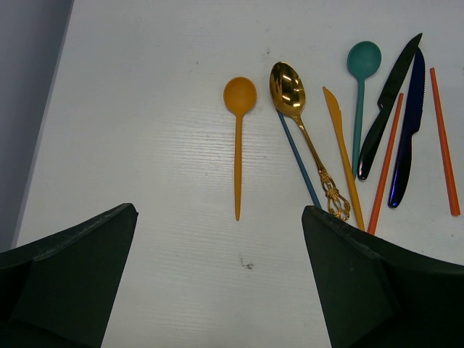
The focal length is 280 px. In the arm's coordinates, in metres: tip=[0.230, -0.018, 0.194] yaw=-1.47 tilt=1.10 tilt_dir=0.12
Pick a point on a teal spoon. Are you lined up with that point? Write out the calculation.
Teal spoon: pixel (365, 56)
Spot straight below the gripper: (231, 228)
Error right in the picture ≈ 0.167 m
Error up in the picture ≈ 0.211 m
Picture right, in the arm's axes = (cos(yaw), sin(yaw)) = (cos(-1.47), sin(-1.47)) = (0.101, -0.995)
Picture up, in the arm's axes = (-sin(yaw), cos(yaw)) = (0.995, 0.101)
Move = error right × picture right + error up × picture up = 0.167 × (0.101, -0.995) + 0.211 × (0.995, 0.101) = (0.227, -0.145) m
Target = tip + move = (0.230, -0.018) + (0.227, -0.145) = (0.457, -0.163) m
Length of the move = √(0.227² + (-0.145)²) = 0.269 m
Lined up (within 0.02 m)? 0.269 ≥ 0.02, so no
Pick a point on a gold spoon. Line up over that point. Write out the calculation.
Gold spoon: pixel (286, 86)
Spot straight below the gripper: (231, 228)
Error right in the picture ≈ 0.065 m
Error up in the picture ≈ 0.166 m
Picture right, in the arm's axes = (cos(yaw), sin(yaw)) = (cos(-1.47), sin(-1.47)) = (0.101, -0.995)
Picture up, in the arm's axes = (-sin(yaw), cos(yaw)) = (0.995, 0.101)
Move = error right × picture right + error up × picture up = 0.065 × (0.101, -0.995) + 0.166 × (0.995, 0.101) = (0.172, -0.048) m
Target = tip + move = (0.230, -0.018) + (0.172, -0.048) = (0.402, -0.066) m
Length of the move = √(0.172² + (-0.048)²) = 0.179 m
Lined up before moving (within 0.02 m)? 0.179 ≥ 0.02, so no
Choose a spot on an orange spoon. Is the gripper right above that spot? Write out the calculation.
Orange spoon: pixel (241, 90)
Spot straight below the gripper: (231, 228)
Error right in the picture ≈ 0.012 m
Error up in the picture ≈ 0.169 m
Picture right, in the arm's axes = (cos(yaw), sin(yaw)) = (cos(-1.47), sin(-1.47)) = (0.101, -0.995)
Picture up, in the arm's axes = (-sin(yaw), cos(yaw)) = (0.995, 0.101)
Move = error right × picture right + error up × picture up = 0.012 × (0.101, -0.995) + 0.169 × (0.995, 0.101) = (0.169, 0.005) m
Target = tip + move = (0.230, -0.018) + (0.169, 0.005) = (0.399, -0.013) m
Length of the move = √(0.169² + 0.005²) = 0.169 m
Lined up (within 0.02 m)? 0.169 ≥ 0.02, so no
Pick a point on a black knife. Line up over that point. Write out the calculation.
Black knife: pixel (388, 94)
Spot straight below the gripper: (231, 228)
Error right in the picture ≈ 0.197 m
Error up in the picture ≈ 0.164 m
Picture right, in the arm's axes = (cos(yaw), sin(yaw)) = (cos(-1.47), sin(-1.47)) = (0.101, -0.995)
Picture up, in the arm's axes = (-sin(yaw), cos(yaw)) = (0.995, 0.101)
Move = error right × picture right + error up × picture up = 0.197 × (0.101, -0.995) + 0.164 × (0.995, 0.101) = (0.183, -0.179) m
Target = tip + move = (0.230, -0.018) + (0.183, -0.179) = (0.413, -0.197) m
Length of the move = √(0.183² + (-0.179)²) = 0.256 m
Lined up before moving (within 0.02 m)? 0.256 ≥ 0.02, so no
